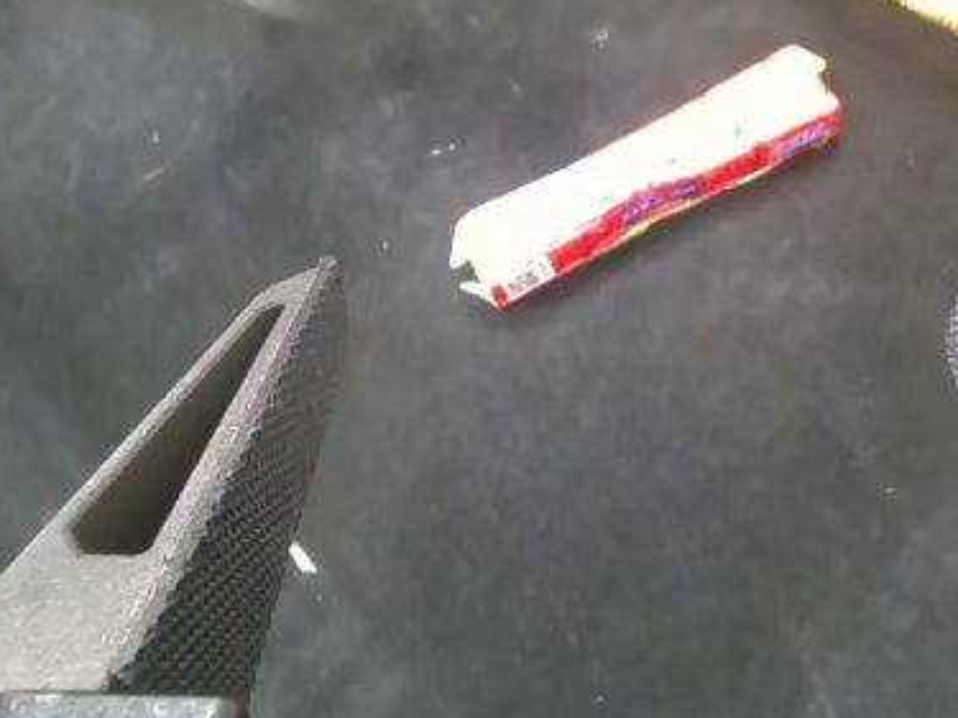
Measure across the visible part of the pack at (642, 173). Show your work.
Physical size ≈ 2.9 cm
Edges: (624, 137), (664, 217)
Size in pixels = √((664 − 624)² + (217 − 137)²) = 89 px
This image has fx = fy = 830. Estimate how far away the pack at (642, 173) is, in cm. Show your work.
Depth = focal length × physical size ÷ size in pixels = 830 × 2.9 ÷ 89 = 27.0 cm
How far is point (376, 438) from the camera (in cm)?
27.3
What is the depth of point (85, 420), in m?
0.298
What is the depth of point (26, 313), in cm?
31.9
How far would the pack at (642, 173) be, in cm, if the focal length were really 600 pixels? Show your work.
Depth = focal length × physical size ÷ size in pixels = 600 × 2.9 ÷ 89 = 19.6 cm
